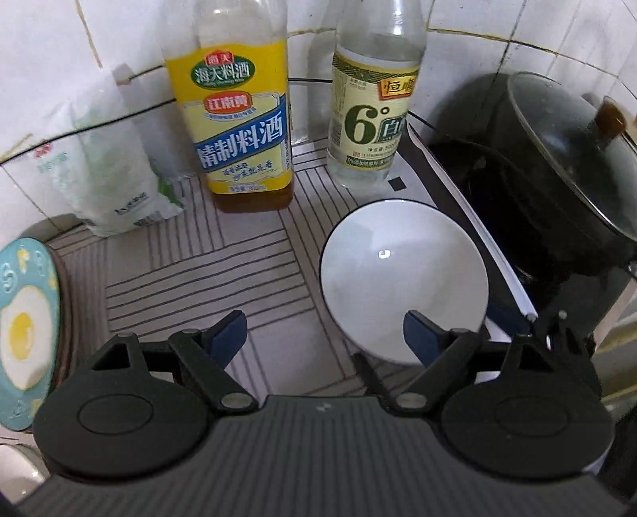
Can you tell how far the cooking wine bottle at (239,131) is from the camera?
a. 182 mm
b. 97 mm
a. 182 mm
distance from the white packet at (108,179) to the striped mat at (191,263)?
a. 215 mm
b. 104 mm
b. 104 mm
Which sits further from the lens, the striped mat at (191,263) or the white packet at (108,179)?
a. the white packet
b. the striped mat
b. the striped mat
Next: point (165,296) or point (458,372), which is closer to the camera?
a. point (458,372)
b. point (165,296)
a. point (458,372)
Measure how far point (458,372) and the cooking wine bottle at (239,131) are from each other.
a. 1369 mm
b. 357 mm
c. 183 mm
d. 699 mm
c. 183 mm
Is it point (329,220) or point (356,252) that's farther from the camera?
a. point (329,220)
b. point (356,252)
a. point (329,220)
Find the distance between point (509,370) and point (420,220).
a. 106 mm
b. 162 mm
b. 162 mm
